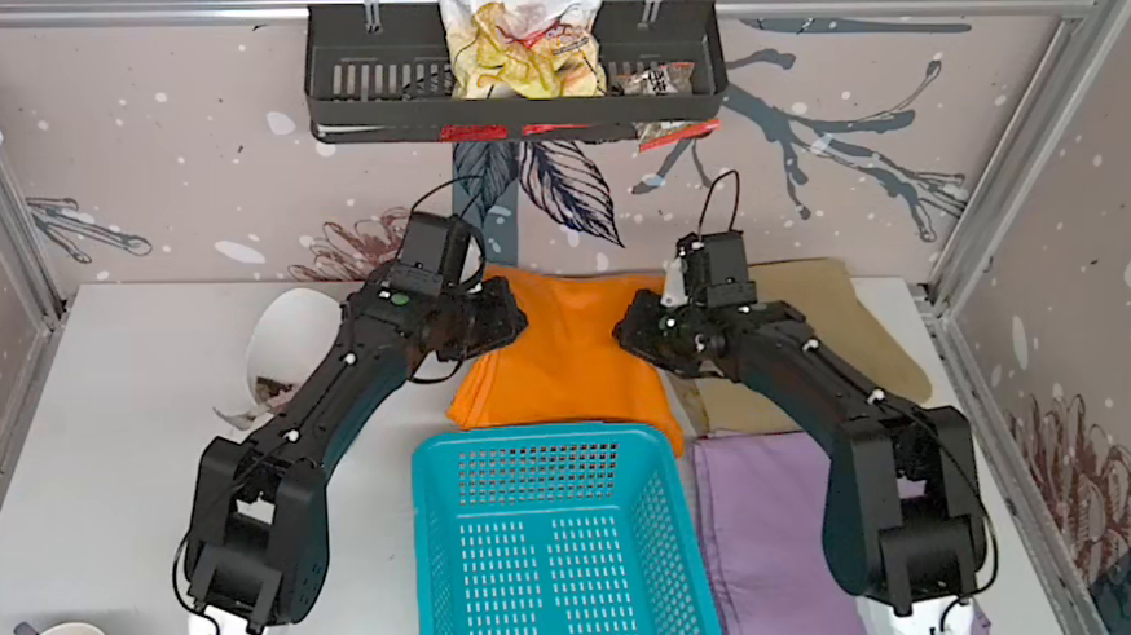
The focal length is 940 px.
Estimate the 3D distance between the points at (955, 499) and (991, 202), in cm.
63.0
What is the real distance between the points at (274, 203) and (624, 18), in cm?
48.7
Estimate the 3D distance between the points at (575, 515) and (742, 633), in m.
0.21
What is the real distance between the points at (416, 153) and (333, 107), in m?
0.22
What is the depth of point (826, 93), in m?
1.09
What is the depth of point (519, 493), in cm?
101.1
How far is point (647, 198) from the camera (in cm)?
119.4
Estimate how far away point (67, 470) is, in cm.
108.6
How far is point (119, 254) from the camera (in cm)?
123.3
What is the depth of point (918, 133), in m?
1.11
